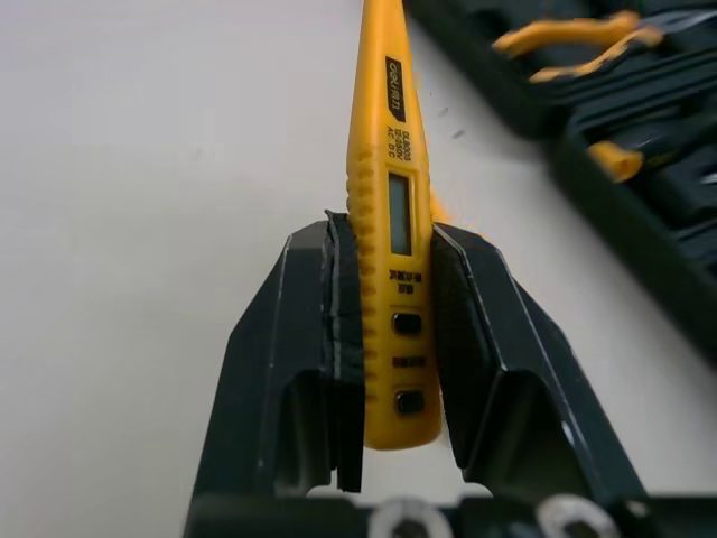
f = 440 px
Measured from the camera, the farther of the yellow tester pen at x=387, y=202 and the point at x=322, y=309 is the yellow tester pen at x=387, y=202.
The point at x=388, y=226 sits eight centimetres from the camera.
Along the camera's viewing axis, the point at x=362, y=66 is ten centimetres out.
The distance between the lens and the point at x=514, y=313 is six centimetres.
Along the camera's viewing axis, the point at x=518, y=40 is twenty-seven centimetres out.
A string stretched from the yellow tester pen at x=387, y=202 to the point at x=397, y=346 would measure three centimetres.
